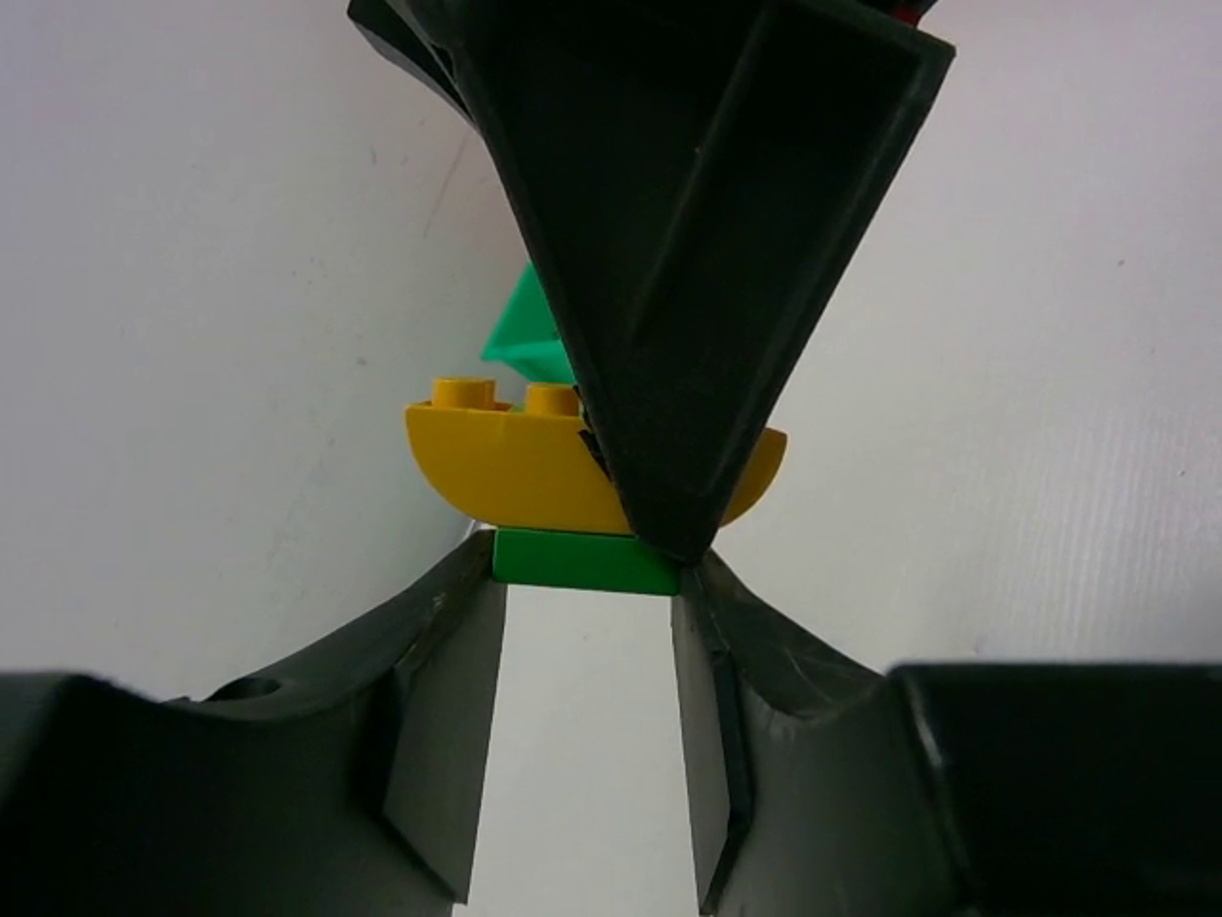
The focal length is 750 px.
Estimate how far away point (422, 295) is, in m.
0.690
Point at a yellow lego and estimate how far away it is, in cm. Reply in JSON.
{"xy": [520, 469], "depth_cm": 12.2}
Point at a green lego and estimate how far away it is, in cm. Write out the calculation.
Location: (527, 554)
Edge pixels: (493, 554), (676, 568)
Size in pixels = sqrt((676 - 493)^2 + (568 - 554)^2) = 184 px
Real size: about 3.1 cm
Distance = focal length * real size / size in pixels = 750 * 3.1 / 184 = 12.6 cm
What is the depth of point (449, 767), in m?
0.101
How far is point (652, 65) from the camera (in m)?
0.101
